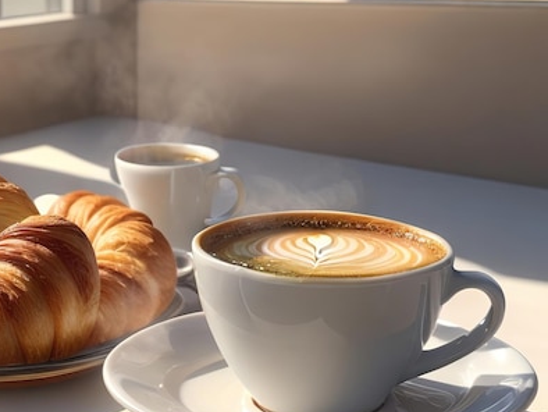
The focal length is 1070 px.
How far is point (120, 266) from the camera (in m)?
0.648
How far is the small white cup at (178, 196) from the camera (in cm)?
89.2
